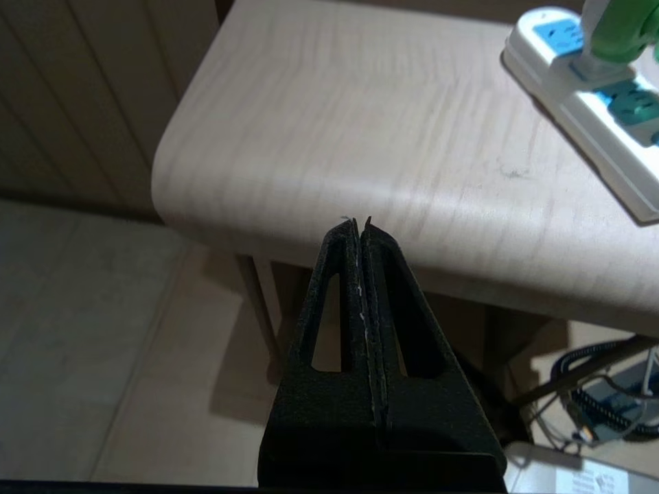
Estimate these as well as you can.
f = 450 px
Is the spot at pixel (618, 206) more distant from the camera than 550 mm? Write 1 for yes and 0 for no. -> 0
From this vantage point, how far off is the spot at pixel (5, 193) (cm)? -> 117.0 cm
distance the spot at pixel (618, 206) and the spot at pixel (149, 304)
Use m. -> 0.983 m
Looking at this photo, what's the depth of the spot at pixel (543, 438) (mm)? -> 871 mm
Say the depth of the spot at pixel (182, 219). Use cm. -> 30.4 cm
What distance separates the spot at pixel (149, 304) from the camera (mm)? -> 1037 mm
